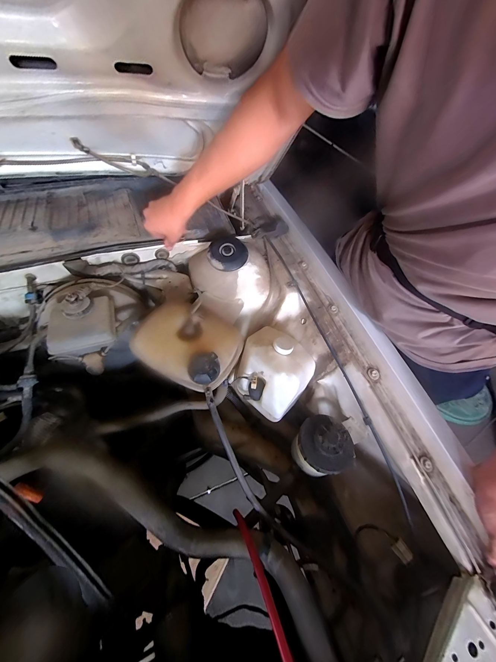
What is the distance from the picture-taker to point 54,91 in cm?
34.1

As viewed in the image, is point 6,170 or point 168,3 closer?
point 168,3

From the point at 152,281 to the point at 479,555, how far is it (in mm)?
794

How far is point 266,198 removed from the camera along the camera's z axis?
79.0cm

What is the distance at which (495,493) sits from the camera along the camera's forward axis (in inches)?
13.44

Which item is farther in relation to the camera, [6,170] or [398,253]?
[6,170]

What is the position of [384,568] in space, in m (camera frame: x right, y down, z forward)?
(0.265, 0.459, 0.472)

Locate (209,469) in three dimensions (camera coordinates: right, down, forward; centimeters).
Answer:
(-18.0, 64.4, 113.5)

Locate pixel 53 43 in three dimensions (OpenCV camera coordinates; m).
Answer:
(-0.241, -0.357, 0.302)

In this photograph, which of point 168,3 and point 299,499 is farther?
point 299,499

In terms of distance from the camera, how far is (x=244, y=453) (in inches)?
27.14

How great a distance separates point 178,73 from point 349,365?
573 millimetres

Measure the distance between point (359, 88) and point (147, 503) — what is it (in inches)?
26.15

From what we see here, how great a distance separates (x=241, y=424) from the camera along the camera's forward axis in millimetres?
701

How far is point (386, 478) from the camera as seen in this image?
1.862 ft

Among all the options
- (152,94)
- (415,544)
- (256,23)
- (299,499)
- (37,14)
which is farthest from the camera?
(299,499)

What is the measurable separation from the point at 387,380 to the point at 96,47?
67.8 centimetres

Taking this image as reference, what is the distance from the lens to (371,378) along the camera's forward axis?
1.597 ft

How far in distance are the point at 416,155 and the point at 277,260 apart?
40.2 centimetres

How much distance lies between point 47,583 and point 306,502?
0.514 meters

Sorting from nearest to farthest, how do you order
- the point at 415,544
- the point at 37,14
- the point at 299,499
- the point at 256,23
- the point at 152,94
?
1. the point at 37,14
2. the point at 256,23
3. the point at 152,94
4. the point at 415,544
5. the point at 299,499

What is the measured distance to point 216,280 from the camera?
0.571 metres

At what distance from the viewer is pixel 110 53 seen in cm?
32.1
